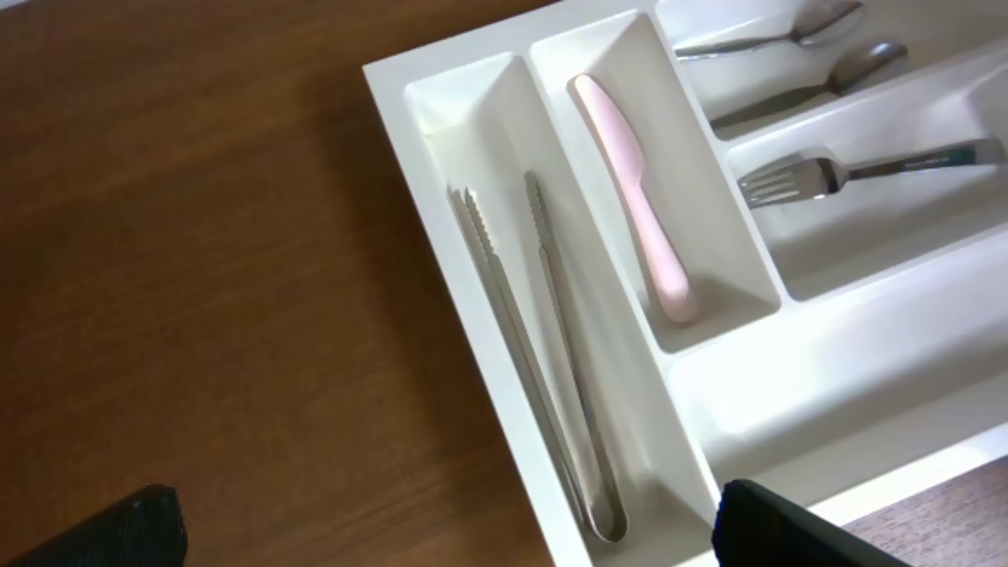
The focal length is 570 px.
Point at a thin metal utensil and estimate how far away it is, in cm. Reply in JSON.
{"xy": [550, 251], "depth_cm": 35.8}
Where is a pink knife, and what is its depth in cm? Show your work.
Pixel: (616, 140)
Edges: (589, 77), (688, 320)
Apparent span = sqrt((688 - 589)^2 + (320 - 77)^2) = 262 px
Actual span ≈ 17.2 cm
Depth = focal length * actual span / apparent span = 570 * 17.2 / 262 = 37.4 cm
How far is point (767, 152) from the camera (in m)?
0.35
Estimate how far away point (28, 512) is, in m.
0.33
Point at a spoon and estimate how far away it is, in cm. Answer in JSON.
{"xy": [866, 60], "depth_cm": 37.7}
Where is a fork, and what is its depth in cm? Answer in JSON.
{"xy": [809, 180], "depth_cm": 36.4}
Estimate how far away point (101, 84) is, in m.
0.37
